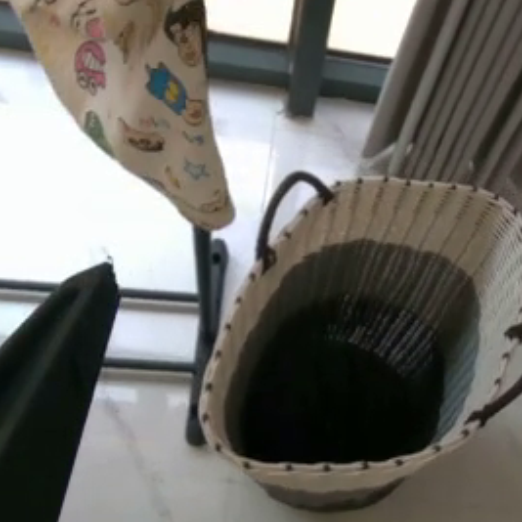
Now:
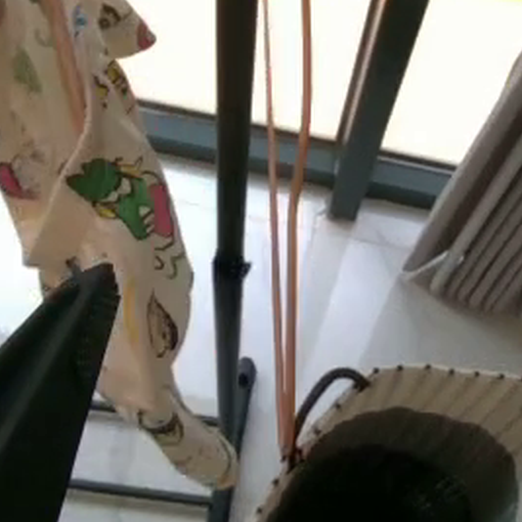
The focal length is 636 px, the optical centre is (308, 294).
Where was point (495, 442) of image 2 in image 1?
[455, 269]
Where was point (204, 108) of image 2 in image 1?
hidden
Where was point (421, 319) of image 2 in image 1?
hidden
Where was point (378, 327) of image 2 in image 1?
hidden
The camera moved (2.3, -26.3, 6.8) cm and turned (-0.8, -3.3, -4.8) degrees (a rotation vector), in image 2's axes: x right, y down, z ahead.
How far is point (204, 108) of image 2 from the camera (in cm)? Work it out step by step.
Same point in image 1: hidden, so can't triangulate
Depth ≈ 136.5 cm
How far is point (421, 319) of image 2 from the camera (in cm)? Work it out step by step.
Same point in image 1: hidden, so can't triangulate
Depth ≈ 135.6 cm
